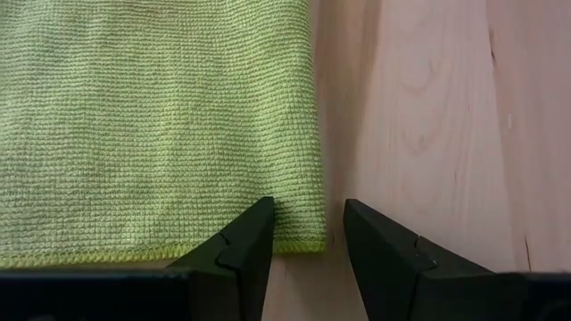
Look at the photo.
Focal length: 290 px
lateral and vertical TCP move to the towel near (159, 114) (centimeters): 6 to the left, 3 up
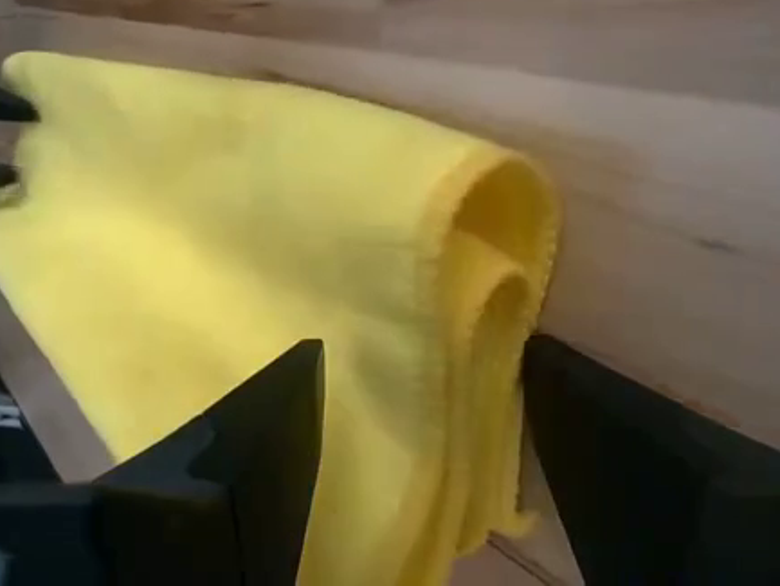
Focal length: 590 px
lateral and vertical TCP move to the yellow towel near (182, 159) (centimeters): 7 to the left, 2 up
